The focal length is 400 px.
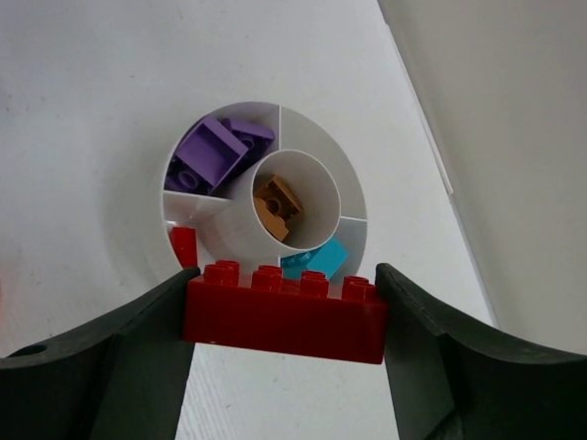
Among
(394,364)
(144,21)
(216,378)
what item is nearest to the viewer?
(394,364)

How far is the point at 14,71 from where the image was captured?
0.910 ft

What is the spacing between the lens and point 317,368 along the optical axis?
352mm

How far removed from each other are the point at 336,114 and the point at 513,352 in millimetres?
384

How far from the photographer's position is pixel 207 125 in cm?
23.4

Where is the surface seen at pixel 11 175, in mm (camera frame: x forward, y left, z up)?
(265, 188, 30)

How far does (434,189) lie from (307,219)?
0.890 feet

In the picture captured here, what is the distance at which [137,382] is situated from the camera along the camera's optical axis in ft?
0.293

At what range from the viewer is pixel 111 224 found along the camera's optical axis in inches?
11.40

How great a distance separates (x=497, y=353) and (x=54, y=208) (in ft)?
0.952

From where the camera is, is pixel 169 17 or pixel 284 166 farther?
pixel 169 17

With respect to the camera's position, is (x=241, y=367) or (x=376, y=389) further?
(x=376, y=389)

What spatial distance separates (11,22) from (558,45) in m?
0.480

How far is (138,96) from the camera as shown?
31.8 cm

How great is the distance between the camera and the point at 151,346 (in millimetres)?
98

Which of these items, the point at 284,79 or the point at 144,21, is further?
the point at 284,79

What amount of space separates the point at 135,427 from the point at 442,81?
1.708 ft

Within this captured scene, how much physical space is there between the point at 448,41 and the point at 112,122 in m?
0.399

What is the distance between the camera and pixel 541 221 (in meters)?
0.449

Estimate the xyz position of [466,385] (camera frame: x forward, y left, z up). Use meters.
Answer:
(0.064, -0.029, -0.028)

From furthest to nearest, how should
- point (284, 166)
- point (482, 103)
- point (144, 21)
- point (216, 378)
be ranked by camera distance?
point (482, 103) → point (144, 21) → point (216, 378) → point (284, 166)

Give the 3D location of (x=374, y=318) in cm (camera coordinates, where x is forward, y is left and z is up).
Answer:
(12.1, -2.5, -3.0)

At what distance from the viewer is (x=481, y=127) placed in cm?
47.6
